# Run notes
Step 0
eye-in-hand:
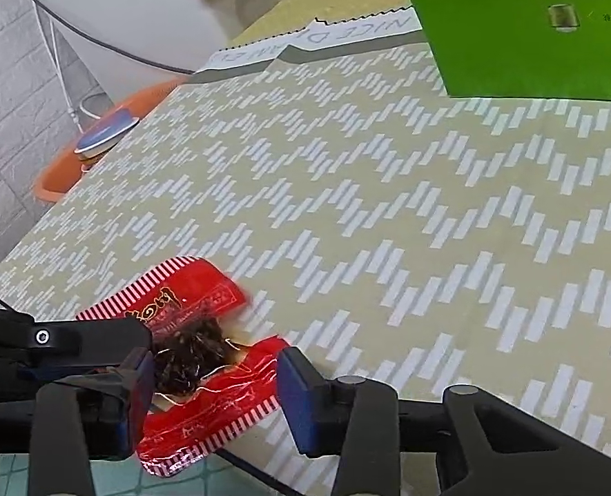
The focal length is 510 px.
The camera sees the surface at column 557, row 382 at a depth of 12.6 centimetres.
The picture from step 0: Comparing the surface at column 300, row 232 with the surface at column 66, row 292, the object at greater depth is the surface at column 66, row 292.
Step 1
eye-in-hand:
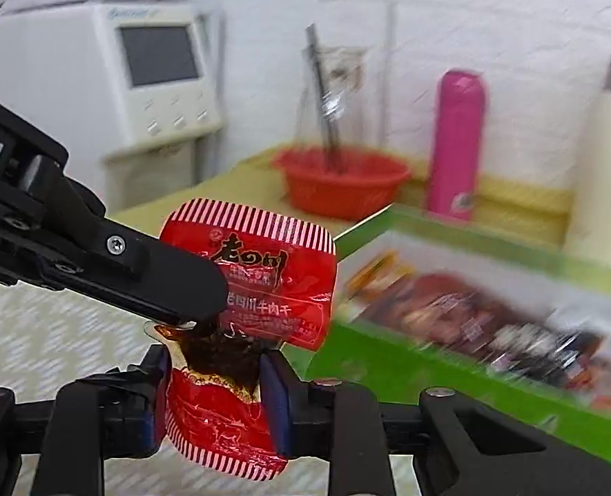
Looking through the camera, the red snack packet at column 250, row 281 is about 16.1 centimetres away.
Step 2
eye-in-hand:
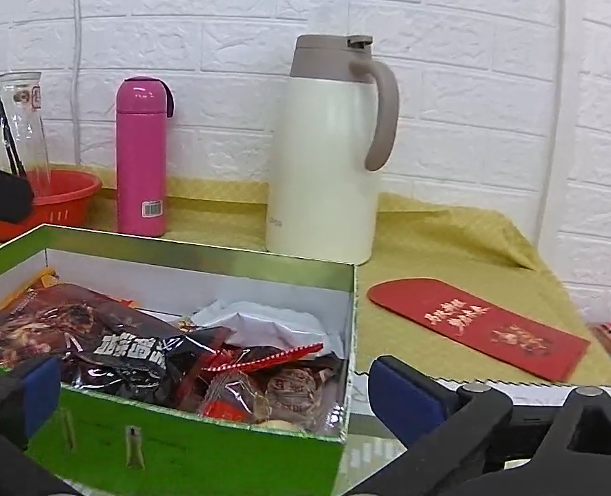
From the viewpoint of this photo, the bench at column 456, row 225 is 65.2 centimetres away.
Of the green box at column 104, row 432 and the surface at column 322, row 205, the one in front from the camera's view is the green box at column 104, row 432.
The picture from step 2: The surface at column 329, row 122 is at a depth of 53.4 centimetres.
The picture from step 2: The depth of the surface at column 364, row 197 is 56.7 centimetres.
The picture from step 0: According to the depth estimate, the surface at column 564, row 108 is 20.2 centimetres from the camera.
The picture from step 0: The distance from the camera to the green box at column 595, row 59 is 18.0 centimetres.
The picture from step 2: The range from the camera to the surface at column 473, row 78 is 62.0 centimetres.
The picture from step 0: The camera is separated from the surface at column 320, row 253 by 20.9 centimetres.
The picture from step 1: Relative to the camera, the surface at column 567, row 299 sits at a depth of 39.3 centimetres.
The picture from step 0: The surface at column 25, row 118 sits 87.8 centimetres from the camera.
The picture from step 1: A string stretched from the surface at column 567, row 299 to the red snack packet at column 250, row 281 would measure 33.5 centimetres.
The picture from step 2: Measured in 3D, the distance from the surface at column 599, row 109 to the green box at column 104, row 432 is 70.0 centimetres.
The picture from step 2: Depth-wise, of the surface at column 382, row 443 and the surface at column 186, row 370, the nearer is the surface at column 186, row 370.
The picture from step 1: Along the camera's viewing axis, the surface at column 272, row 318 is 16.2 centimetres out.
